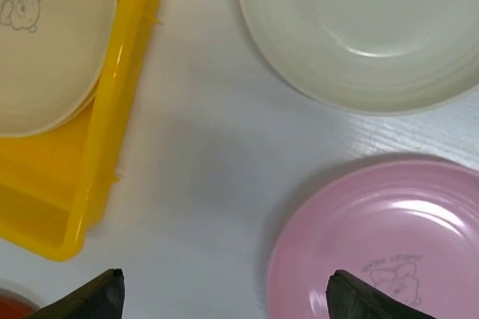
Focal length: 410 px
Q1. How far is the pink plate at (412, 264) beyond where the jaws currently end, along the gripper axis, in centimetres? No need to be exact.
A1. About 9 cm

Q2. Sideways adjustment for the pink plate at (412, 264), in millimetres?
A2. 139 mm right

